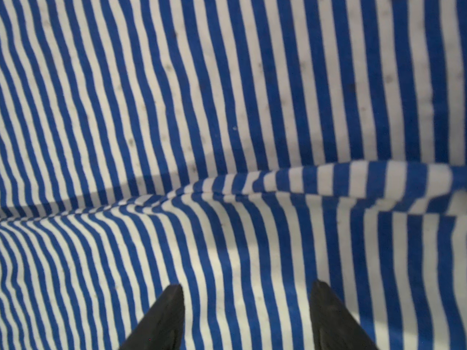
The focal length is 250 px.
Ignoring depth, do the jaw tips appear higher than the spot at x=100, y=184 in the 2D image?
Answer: No.
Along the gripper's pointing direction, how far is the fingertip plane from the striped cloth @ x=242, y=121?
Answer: Moving straight along its axis, the tool tip reaches the level of the striped cloth @ x=242, y=121 after 0.037 m.
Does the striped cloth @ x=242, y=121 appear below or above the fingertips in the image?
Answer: The striped cloth @ x=242, y=121 appears above the fingertips in the image.
